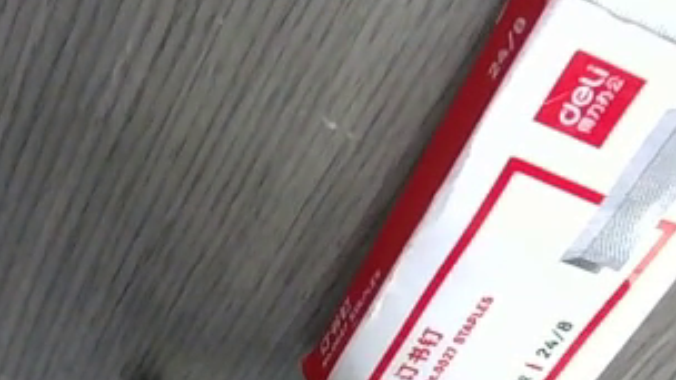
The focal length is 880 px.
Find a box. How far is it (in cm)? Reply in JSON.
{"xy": [592, 154], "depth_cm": 11.1}
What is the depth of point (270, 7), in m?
0.112
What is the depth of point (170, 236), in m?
0.131
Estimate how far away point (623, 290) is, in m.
0.124
